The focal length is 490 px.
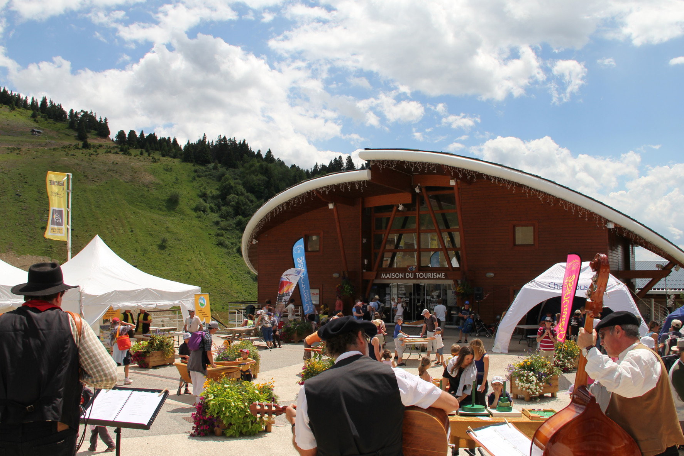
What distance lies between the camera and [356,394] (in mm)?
2212

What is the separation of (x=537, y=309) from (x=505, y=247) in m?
2.62

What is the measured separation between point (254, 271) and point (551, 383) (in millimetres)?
20594

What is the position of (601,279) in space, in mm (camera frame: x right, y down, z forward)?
(1585, 316, 2931)

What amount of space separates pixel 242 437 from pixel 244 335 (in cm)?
1223

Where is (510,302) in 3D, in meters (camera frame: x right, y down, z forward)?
(6.43, 2.82, 18.37)

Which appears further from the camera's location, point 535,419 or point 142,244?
point 142,244

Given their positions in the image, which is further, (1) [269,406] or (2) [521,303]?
(2) [521,303]

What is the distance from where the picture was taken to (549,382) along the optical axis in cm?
849

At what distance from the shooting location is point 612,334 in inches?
115

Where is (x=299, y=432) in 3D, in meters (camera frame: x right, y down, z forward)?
(-0.20, 0.98, 2.34)

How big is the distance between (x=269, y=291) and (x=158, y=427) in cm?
1758

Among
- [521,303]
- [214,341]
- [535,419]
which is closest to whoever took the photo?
[535,419]

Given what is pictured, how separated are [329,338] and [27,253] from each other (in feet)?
195

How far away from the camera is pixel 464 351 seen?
5.45 meters

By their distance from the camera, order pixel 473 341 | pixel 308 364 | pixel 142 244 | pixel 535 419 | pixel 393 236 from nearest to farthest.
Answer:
pixel 535 419 < pixel 473 341 < pixel 308 364 < pixel 393 236 < pixel 142 244

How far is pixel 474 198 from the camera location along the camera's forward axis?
63.9 feet

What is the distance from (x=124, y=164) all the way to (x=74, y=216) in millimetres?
18724

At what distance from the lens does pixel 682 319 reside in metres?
9.89

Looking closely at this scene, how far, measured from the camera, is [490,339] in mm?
17027

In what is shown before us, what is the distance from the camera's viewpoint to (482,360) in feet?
18.8

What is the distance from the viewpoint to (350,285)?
21354 millimetres

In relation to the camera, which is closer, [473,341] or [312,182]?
[473,341]
